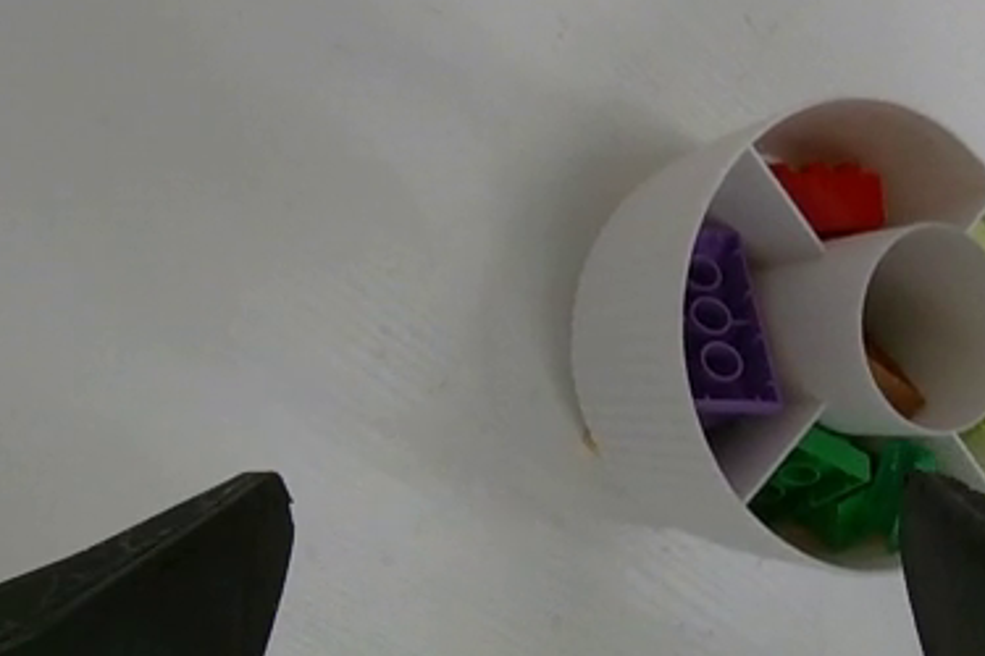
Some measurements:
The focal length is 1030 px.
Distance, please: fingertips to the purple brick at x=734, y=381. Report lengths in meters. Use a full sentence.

The straight-line distance between the gripper tips and the purple brick at x=734, y=381 is 0.159 m.

